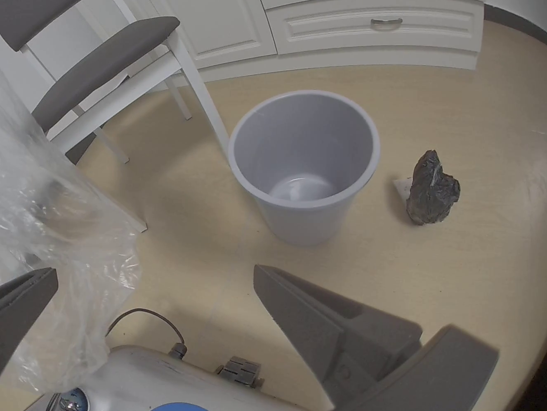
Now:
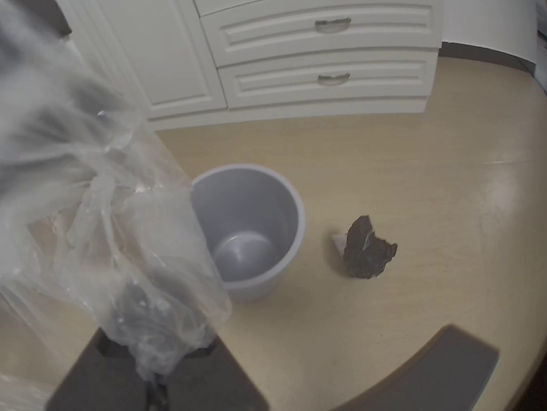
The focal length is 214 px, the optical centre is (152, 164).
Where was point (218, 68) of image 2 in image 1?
[266, 11]
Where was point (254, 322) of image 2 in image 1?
[314, 269]
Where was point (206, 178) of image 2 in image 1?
[268, 104]
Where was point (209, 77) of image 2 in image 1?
[257, 21]
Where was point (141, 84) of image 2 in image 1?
[185, 33]
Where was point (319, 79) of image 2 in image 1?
[371, 24]
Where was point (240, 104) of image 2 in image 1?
[290, 50]
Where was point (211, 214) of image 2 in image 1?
[271, 149]
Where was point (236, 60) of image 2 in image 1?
[285, 1]
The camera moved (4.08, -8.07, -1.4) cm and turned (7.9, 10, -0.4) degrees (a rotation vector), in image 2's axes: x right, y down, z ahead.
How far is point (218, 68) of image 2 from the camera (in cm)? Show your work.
Same point in image 1: (266, 11)
Lens distortion: too large to triangulate
Estimated depth ≈ 71.0 cm
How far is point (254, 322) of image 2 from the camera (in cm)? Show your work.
Same point in image 1: (314, 269)
Lens distortion: too large to triangulate
Estimated depth ≈ 36.7 cm
